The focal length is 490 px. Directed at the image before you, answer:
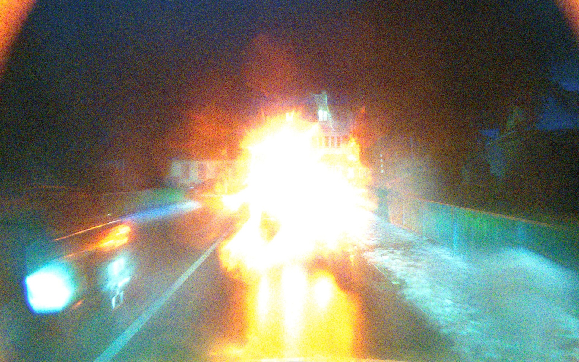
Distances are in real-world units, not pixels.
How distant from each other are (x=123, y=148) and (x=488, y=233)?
74143 mm

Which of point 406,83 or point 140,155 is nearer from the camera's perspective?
point 406,83

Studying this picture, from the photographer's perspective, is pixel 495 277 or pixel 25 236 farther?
pixel 495 277

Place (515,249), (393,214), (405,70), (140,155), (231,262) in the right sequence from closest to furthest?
(515,249) → (231,262) → (393,214) → (405,70) → (140,155)

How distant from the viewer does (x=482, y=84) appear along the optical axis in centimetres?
2046

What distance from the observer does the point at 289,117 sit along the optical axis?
61687mm

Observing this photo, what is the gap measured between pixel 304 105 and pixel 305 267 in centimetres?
5177

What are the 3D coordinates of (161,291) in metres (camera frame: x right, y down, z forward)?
(-1.84, 1.50, 6.75)

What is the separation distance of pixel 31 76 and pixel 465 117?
23663mm

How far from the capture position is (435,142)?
63.9 ft

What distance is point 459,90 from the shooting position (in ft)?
64.5

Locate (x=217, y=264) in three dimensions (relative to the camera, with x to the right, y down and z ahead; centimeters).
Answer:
(-138, 149, 877)

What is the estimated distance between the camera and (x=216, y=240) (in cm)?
1226

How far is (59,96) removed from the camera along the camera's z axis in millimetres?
31097

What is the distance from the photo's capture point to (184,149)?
78.2 metres

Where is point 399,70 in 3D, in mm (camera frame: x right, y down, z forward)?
(4868, -4754, 22530)

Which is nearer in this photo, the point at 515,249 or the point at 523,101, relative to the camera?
the point at 515,249

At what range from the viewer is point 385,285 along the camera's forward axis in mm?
7049

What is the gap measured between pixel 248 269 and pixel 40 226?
13.0 ft

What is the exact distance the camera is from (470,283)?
6996 millimetres

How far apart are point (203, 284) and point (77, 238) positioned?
321cm

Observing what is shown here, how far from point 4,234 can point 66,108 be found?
30973 millimetres

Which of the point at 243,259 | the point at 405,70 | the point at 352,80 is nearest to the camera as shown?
the point at 243,259
